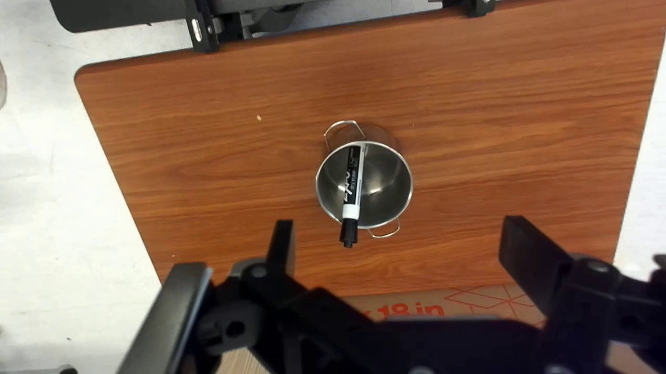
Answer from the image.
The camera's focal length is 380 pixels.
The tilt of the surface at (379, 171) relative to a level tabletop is 7°.
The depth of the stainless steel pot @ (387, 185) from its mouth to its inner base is 6.9 cm.
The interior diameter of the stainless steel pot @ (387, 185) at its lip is 9.3 cm.
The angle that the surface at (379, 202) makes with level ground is 88°.
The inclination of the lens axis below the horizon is 62°.
